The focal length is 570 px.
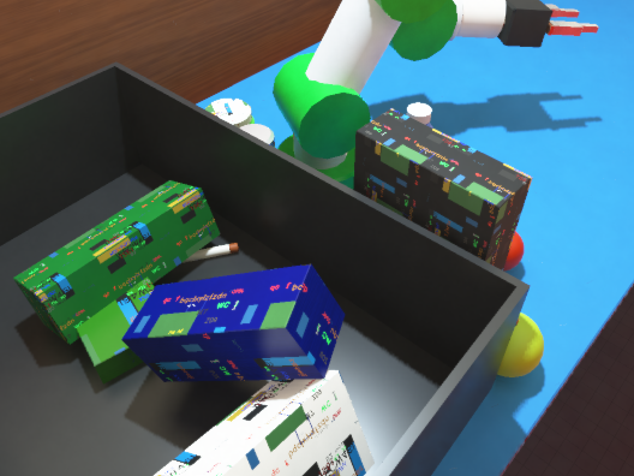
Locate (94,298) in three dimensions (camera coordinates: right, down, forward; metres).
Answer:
(-0.243, 0.066, 0.634)

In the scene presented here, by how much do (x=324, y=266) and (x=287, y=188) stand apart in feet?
0.352

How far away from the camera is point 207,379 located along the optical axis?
1.828 feet

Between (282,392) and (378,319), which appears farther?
(378,319)

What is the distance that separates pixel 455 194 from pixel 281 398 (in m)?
0.231

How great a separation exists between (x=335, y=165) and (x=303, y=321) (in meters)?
0.384

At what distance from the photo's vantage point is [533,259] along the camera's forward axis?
74.0 centimetres

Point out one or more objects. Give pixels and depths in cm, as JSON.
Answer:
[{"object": "box", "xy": [239, 327], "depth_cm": 48.0}]

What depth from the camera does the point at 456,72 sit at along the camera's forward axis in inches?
41.95

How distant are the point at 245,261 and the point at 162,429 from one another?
0.756 feet

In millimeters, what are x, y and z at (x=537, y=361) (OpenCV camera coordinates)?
(225, 125, 591)

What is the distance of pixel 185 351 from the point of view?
531 mm

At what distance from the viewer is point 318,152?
766 millimetres

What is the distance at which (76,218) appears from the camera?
0.797 meters

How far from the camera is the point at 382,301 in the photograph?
645 mm

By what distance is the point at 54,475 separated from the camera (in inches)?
21.88
